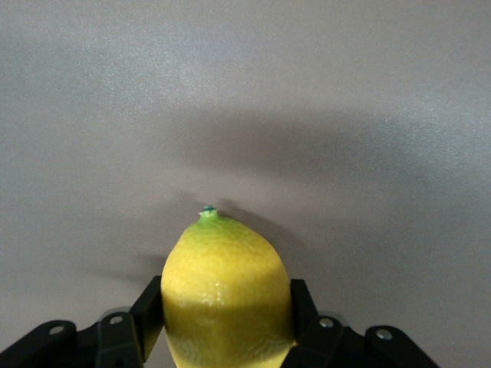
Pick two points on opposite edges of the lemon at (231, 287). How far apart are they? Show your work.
Real size ~ 5.6 cm
Edges: (161, 287), (288, 287)
Size in the image = 288 - 161 = 127 px
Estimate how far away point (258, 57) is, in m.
0.143
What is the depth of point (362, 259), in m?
0.170
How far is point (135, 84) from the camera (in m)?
0.146
